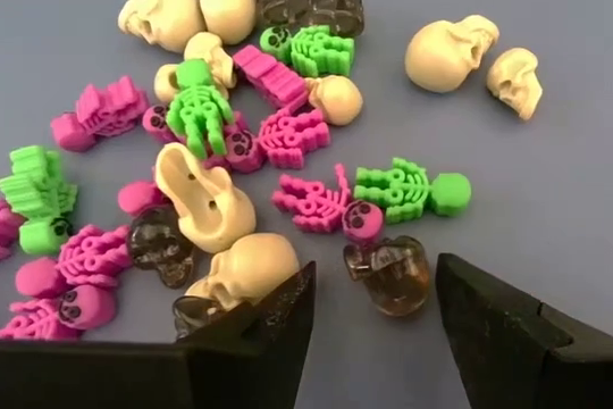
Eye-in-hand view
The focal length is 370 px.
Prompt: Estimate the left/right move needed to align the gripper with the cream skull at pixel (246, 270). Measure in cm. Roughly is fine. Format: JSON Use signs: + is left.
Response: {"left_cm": 3}

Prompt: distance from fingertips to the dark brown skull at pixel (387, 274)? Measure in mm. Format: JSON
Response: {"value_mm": 12}

